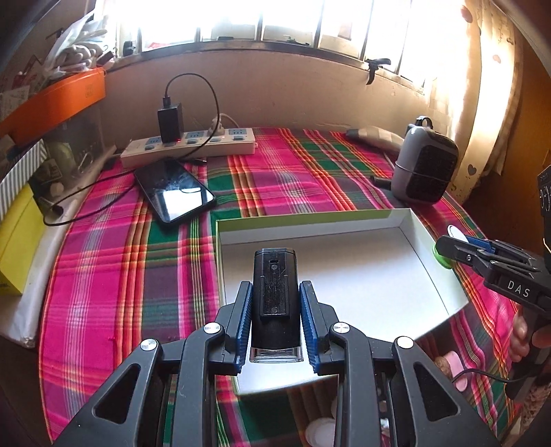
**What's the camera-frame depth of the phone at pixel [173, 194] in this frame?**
Roughly 250 mm from the viewpoint.

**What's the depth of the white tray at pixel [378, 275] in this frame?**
Roughly 207 mm from the viewpoint.

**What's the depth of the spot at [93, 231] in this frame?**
Roughly 203 mm from the viewpoint.

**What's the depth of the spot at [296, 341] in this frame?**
Roughly 97 mm from the viewpoint.

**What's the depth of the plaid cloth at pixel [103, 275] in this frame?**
Roughly 168 mm from the viewpoint.

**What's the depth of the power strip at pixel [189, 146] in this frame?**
Roughly 318 mm from the viewpoint.

